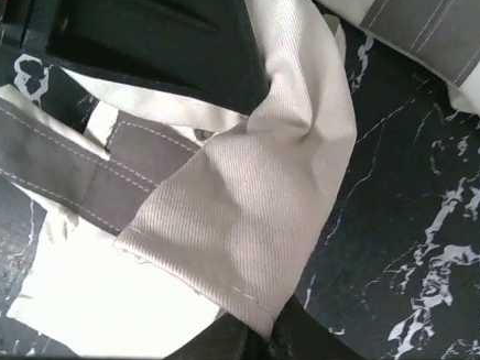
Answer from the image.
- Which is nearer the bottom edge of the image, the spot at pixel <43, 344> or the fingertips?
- the spot at pixel <43, 344>
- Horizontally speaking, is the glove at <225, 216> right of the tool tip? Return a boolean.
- false
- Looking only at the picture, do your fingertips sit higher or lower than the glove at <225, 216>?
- lower
